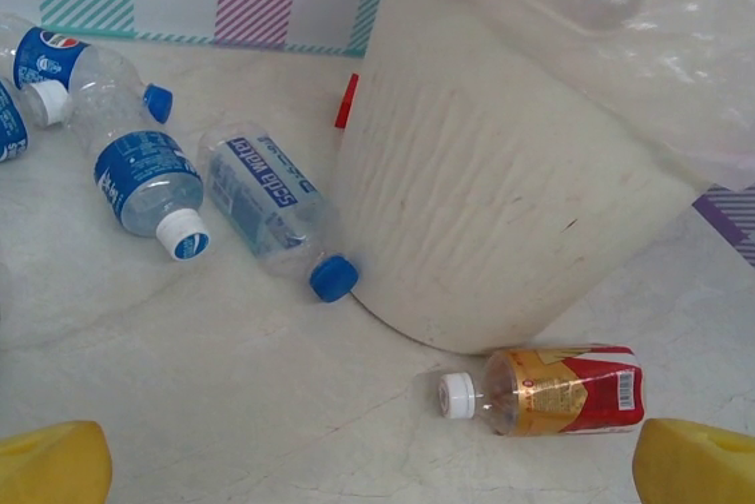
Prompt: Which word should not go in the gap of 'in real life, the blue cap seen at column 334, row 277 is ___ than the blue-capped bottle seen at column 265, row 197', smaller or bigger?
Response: bigger

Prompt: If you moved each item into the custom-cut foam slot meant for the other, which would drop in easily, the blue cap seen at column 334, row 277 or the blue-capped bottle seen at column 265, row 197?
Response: the blue cap

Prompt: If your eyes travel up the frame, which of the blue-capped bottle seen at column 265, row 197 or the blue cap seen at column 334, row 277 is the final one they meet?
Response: the blue-capped bottle

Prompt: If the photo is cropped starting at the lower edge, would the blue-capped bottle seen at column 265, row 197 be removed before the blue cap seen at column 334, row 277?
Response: no

